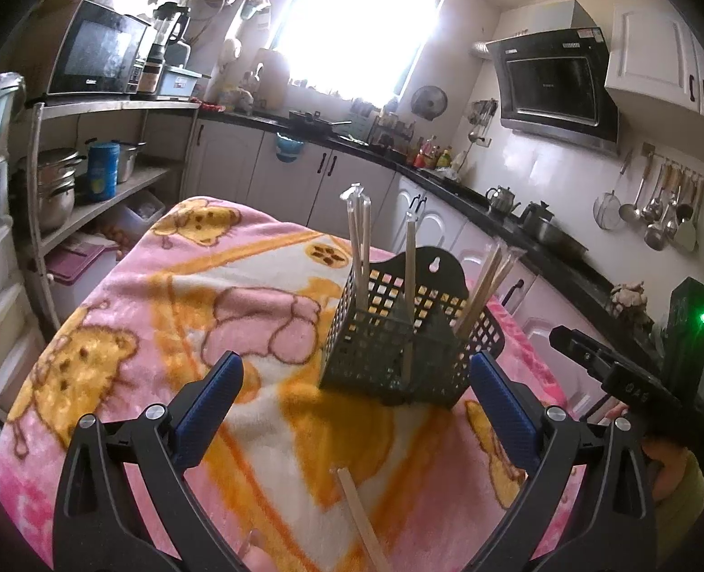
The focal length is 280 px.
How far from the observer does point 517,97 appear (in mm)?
1137

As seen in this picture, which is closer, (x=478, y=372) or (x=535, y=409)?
(x=535, y=409)

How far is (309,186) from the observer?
1561 mm

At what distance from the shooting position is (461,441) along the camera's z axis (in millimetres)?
271

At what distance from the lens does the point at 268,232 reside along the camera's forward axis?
54.2 cm

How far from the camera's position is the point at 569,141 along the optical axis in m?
0.926

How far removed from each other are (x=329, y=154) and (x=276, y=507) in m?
1.608

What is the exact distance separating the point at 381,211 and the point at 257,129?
0.904 meters

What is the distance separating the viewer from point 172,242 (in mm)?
388

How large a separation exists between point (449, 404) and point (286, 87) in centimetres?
213.7

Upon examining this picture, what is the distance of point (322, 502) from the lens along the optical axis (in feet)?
0.575

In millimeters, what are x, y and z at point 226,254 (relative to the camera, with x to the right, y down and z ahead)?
(-204, -50, 421)

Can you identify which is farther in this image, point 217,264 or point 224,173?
point 224,173

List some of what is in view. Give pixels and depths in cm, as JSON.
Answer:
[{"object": "pink cartoon blanket", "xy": [174, 289], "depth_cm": 30.6}, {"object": "dark perforated utensil basket", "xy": [391, 348], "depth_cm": 26.0}]

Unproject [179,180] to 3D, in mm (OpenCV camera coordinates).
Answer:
(-1007, -606, 1317)

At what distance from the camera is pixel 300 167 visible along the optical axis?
1.486 m

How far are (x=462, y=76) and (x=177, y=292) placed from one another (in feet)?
8.198

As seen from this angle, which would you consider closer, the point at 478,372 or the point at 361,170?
the point at 478,372
